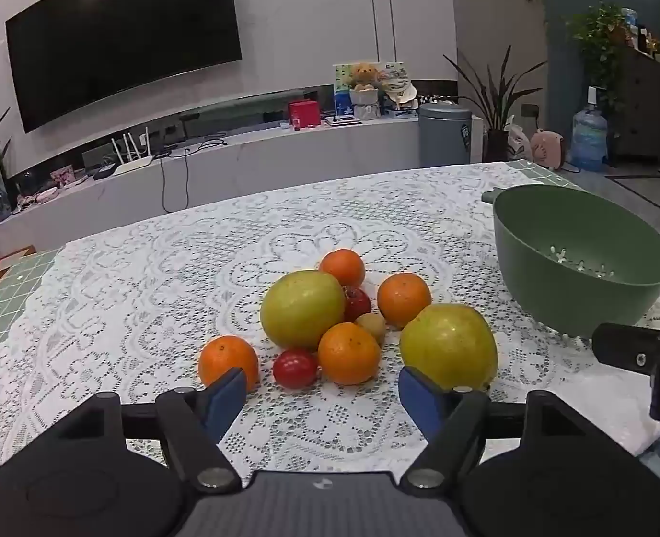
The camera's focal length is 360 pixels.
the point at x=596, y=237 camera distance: 33.5 cm
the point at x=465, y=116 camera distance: 143.5 cm
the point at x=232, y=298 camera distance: 36.4 cm
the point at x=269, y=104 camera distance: 172.8 cm
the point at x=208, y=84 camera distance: 156.0 cm
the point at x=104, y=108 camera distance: 145.3 cm
